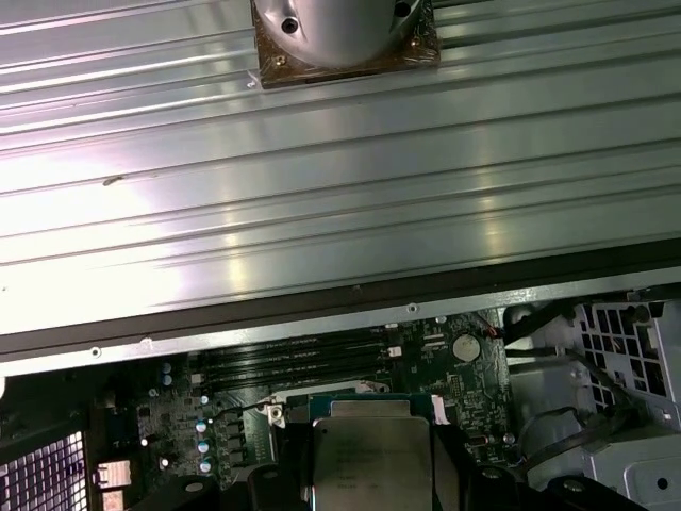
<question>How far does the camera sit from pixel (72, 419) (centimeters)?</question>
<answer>That's 26.8 cm.</answer>
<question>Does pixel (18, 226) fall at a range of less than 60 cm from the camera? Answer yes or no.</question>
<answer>Yes</answer>
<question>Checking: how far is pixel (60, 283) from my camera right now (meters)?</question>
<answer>Close to 0.372 m.</answer>
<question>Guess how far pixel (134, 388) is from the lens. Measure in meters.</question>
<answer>Estimated at 0.324 m.</answer>
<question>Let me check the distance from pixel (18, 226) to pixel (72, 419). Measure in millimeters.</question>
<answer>About 211 mm.</answer>
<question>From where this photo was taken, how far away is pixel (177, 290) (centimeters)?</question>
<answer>The depth is 36.7 cm.</answer>
